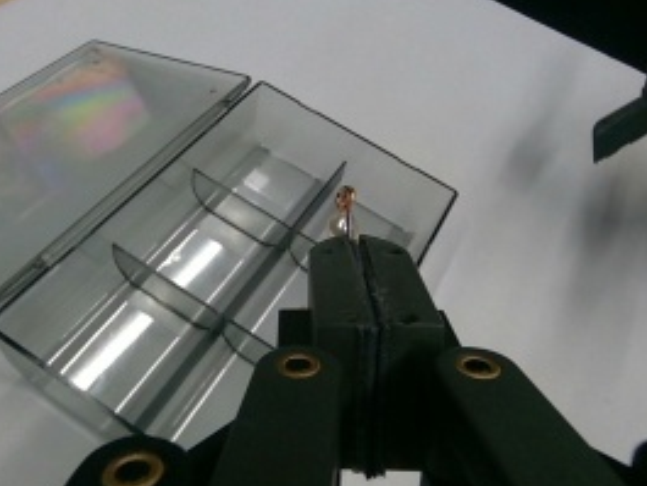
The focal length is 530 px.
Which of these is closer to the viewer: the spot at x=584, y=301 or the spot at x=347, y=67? spot at x=584, y=301
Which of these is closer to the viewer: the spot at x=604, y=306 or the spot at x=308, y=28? spot at x=604, y=306
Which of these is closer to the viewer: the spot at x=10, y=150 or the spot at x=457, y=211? spot at x=10, y=150
